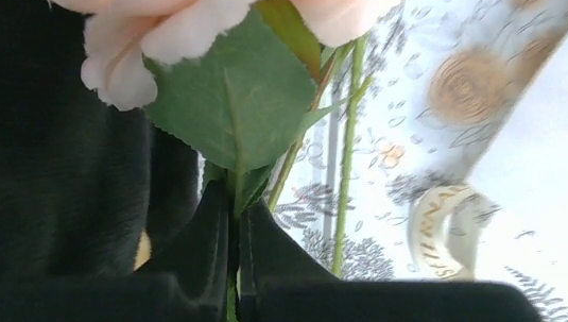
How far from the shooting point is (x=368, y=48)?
0.750 feet

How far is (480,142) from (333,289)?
23.6 centimetres

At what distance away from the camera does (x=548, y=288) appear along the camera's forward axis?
11.00 inches

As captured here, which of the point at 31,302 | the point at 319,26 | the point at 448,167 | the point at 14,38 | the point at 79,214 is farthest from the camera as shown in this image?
the point at 448,167

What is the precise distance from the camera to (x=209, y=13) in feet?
0.276

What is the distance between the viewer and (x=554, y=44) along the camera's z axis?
233 millimetres

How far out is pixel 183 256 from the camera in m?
0.086

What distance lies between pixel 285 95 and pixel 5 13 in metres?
0.089

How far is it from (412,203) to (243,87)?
18.3 cm

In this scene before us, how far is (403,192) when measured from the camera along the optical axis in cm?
25.5

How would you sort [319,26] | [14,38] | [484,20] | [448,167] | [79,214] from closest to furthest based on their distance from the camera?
[319,26]
[14,38]
[79,214]
[484,20]
[448,167]

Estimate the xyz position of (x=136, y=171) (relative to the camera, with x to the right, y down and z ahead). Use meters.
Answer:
(-0.061, 0.004, 0.185)

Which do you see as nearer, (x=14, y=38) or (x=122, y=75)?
(x=122, y=75)

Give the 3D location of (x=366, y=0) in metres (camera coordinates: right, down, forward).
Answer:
(0.017, -0.034, 0.096)

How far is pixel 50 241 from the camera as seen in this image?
0.137m

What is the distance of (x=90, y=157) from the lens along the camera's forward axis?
0.159 m

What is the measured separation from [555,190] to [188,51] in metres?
0.201

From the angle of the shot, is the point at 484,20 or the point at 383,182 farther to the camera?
the point at 383,182

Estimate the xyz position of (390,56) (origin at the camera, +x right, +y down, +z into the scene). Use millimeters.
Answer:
(53, -52, 231)

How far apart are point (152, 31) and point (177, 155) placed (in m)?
0.142

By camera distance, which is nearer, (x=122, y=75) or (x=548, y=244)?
(x=122, y=75)

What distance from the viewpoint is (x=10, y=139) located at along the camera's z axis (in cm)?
12.5
